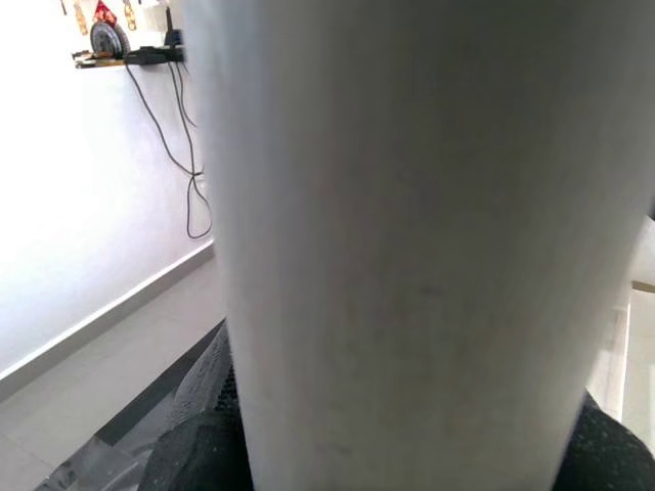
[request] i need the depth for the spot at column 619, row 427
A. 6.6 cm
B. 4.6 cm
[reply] A
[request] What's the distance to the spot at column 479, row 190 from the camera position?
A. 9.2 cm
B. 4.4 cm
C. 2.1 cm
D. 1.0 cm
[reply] B
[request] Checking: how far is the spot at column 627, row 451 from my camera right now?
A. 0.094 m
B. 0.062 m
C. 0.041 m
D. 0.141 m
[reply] B
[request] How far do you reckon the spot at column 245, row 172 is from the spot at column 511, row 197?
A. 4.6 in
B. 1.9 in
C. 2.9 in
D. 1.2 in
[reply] D
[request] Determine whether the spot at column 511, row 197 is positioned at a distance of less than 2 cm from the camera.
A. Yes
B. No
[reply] B
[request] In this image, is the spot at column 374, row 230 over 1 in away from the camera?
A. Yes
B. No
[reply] A
